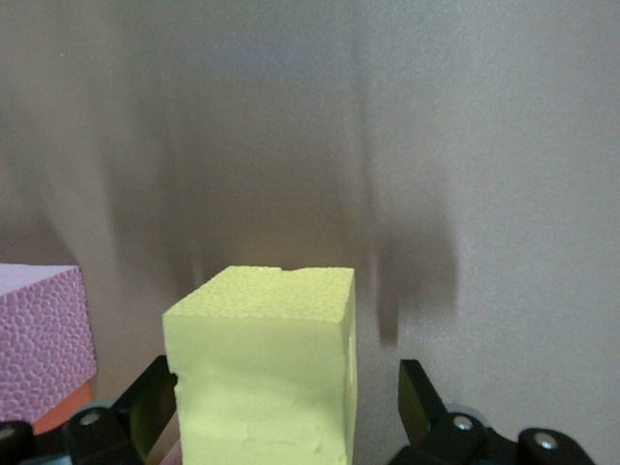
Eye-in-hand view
**In the photo, does the yellow block at (262,339) lie right or left of the pale pink block at (46,338)?**
right

**Is the pale pink block at (46,338) supposed to come closer to the camera or go farther from the camera to get to the yellow block at (262,339)?**
closer

